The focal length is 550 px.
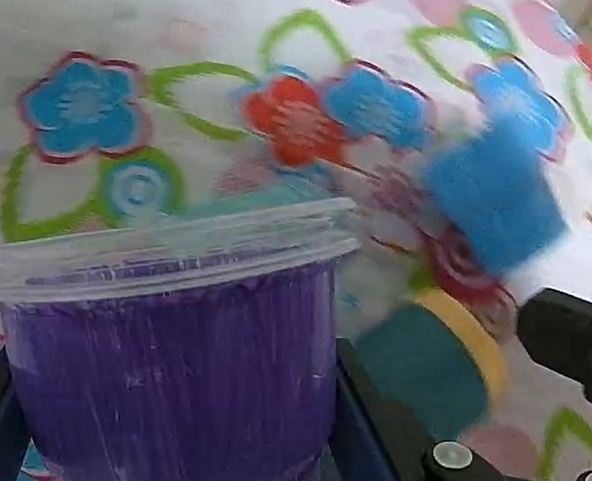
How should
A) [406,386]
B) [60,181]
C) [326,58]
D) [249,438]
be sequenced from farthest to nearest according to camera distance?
[326,58], [60,181], [406,386], [249,438]

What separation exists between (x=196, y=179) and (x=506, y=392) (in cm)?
20.5

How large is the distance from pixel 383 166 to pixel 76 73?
7.46 inches

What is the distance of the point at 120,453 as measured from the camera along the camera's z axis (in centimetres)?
7.9

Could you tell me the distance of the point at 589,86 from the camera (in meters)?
0.381

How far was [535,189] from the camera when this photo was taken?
10.36 inches

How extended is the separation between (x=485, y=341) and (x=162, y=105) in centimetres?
21.1

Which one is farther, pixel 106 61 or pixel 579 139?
pixel 579 139

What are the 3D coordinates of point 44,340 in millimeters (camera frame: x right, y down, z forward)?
(-38, 16, 78)

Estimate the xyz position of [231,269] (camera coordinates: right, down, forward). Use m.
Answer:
(-0.009, 0.004, 0.080)

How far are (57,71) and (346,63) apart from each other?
18.0 centimetres

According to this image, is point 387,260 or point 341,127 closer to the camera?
point 387,260

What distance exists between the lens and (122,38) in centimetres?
31.2

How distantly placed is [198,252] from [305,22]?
0.985ft

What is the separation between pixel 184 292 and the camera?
76 mm

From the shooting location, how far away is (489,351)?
0.728 feet

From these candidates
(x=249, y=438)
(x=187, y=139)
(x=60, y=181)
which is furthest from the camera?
(x=187, y=139)

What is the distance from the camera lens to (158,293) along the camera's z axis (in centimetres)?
7.4

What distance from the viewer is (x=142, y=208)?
0.274 m

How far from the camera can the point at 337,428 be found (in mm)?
105

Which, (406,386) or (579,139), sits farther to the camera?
(579,139)

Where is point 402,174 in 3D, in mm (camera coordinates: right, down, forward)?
(62, -37, 313)

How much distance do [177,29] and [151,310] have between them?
0.291m
